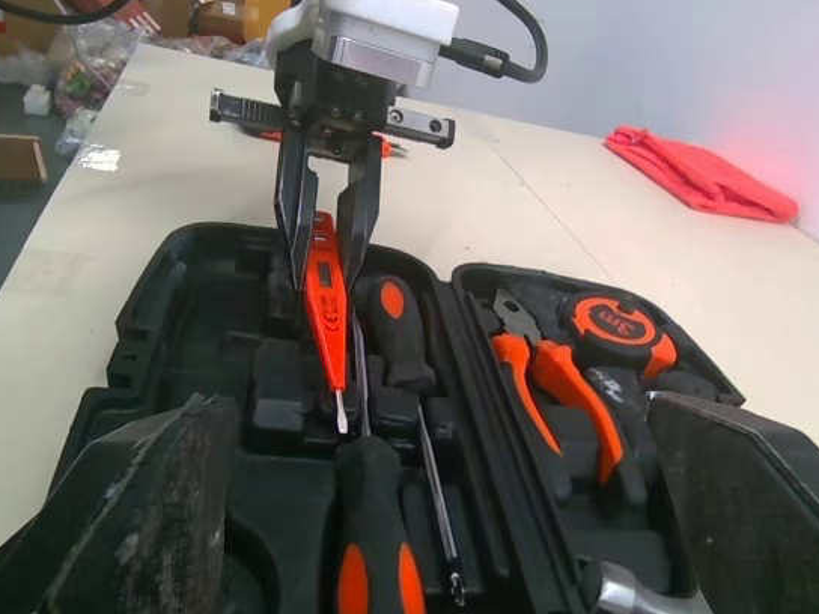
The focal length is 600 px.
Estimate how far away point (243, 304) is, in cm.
30.0
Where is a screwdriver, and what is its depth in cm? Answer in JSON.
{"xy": [381, 611], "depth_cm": 17.4}
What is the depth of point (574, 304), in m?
0.363
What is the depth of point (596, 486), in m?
0.263
